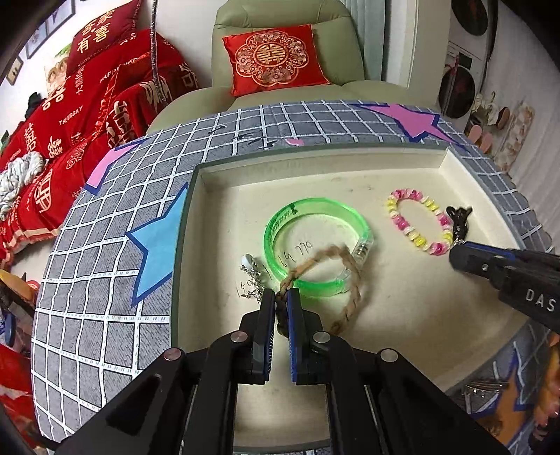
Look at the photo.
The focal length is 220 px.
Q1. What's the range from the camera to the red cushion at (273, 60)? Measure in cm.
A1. 65.9

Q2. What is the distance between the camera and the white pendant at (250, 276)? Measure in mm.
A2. 144

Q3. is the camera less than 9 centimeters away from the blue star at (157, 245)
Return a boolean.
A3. False

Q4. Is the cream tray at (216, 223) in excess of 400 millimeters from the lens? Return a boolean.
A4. False

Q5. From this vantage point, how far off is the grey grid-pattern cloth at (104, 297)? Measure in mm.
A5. 143

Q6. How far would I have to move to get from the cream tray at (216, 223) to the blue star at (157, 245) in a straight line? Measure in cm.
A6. 6.1

